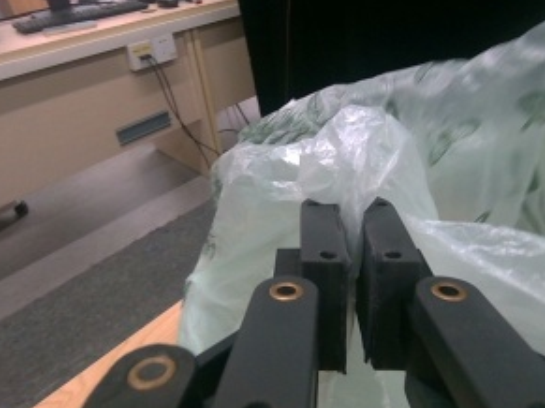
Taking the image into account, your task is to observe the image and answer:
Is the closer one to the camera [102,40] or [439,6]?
[439,6]

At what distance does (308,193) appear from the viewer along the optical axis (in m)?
0.109

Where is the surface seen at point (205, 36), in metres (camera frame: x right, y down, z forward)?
(-0.255, -0.641, 1.574)

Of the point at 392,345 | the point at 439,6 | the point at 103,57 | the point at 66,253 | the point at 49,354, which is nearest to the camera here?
the point at 392,345

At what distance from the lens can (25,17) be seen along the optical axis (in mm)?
1523

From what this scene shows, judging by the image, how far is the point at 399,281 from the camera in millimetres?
76

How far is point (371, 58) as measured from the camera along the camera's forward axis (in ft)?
4.463

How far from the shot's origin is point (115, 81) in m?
1.427

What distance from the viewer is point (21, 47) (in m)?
1.234

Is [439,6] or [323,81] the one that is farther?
[323,81]

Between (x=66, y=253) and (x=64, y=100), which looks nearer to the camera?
(x=64, y=100)

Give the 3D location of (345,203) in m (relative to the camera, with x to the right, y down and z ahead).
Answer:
(0.018, 0.000, 0.101)

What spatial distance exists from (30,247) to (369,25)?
4.964 ft

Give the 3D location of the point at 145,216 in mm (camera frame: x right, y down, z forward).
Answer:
(-528, 51, 1740)

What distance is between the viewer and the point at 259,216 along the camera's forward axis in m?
0.130

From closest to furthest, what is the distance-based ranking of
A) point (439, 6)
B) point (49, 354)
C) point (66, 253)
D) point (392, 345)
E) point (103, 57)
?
point (392, 345)
point (439, 6)
point (49, 354)
point (103, 57)
point (66, 253)

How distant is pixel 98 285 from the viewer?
1.428 meters

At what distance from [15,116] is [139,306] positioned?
68.3 cm

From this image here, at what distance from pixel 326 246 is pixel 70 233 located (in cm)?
182.1

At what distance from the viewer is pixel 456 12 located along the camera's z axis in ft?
3.474

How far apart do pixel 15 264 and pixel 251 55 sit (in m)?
1.179

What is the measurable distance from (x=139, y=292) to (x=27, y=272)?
0.482 m

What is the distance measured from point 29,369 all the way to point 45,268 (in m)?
0.444
